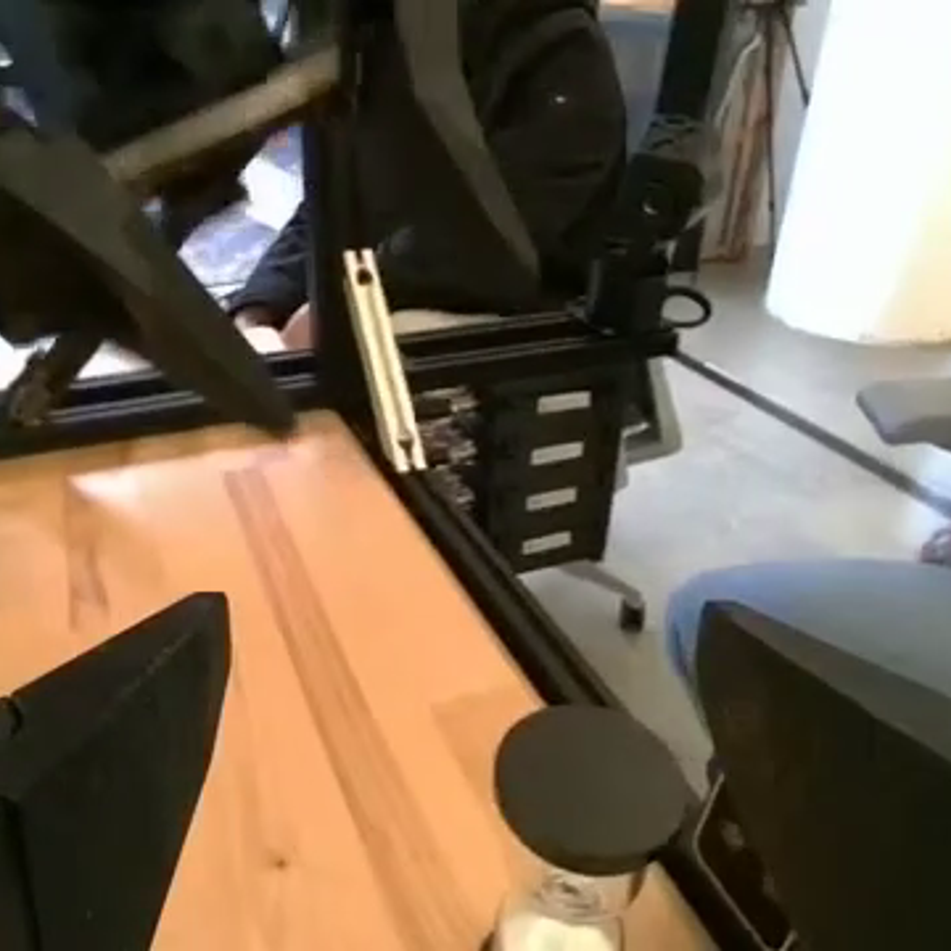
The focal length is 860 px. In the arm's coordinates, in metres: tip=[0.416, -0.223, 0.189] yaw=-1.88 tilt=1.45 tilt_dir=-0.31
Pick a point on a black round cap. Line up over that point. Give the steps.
Black round cap: pixel (593, 793)
Where the gripper would land: below the image
Error right in the image ≈ 0.042 m
Error up in the image ≈ 0.057 m
Image right, in the arm's axes = (cos(yaw), sin(yaw)) = (cos(-1.88), sin(-1.88)) = (-0.304, -0.953)
Image up, in the arm's axes = (-sin(yaw), cos(yaw)) = (0.953, -0.304)
Move = error right · image right + error up · image up = 0.042 · (-0.304, -0.953) + 0.057 · (0.953, -0.304) = (0.042, -0.057) m
Goal = tip + move = (0.416, -0.223) + (0.042, -0.057) = (0.458, -0.280) m
Distance to move = √(0.042² + (-0.057)²) = 0.071 m
Lined up to begin with (within 0.02 m)? 0.071 ≥ 0.02, so no
